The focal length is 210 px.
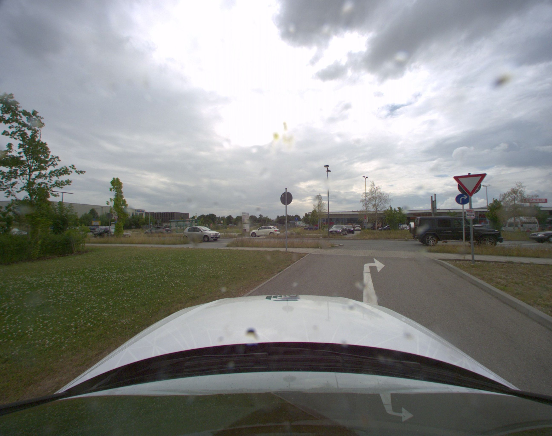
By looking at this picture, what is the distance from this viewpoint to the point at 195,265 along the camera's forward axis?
6.75 metres

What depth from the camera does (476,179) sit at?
267 inches

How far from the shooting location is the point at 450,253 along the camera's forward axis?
385 inches

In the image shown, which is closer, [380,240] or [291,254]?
[291,254]

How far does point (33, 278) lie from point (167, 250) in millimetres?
5279

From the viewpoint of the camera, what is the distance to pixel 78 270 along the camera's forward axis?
5985 mm

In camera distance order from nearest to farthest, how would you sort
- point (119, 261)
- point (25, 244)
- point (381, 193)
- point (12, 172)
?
1. point (119, 261)
2. point (25, 244)
3. point (12, 172)
4. point (381, 193)

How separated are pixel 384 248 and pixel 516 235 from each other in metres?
18.9

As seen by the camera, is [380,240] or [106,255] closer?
[106,255]

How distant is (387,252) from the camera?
32.7ft

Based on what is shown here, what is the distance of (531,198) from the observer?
2365 cm

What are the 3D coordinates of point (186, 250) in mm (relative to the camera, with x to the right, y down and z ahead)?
(-4550, 1629, 10094)

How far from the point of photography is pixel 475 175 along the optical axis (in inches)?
267

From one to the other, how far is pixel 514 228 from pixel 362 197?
1721 centimetres

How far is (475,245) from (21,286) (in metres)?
17.0

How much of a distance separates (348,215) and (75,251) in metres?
75.1

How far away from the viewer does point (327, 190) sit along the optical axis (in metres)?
20.9

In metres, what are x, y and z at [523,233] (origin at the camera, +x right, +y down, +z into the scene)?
(28.27, 1.95, 23.99)

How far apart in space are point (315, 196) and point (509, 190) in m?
24.9

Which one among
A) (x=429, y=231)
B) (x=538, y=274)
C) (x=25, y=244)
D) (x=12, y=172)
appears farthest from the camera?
(x=429, y=231)

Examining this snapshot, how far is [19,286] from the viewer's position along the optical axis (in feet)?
14.7

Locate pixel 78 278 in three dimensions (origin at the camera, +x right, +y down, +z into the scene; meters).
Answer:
(-4.99, 1.51, 5.10)

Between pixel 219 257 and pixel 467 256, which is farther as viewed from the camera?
pixel 467 256
